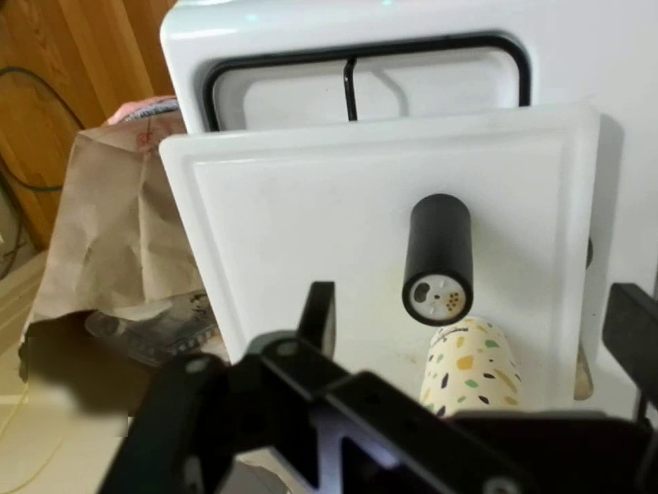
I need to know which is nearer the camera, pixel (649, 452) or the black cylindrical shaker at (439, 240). Pixel (649, 452).
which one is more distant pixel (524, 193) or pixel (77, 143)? Pixel (77, 143) is more distant.
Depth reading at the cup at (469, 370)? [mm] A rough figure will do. Maybe 311 mm.
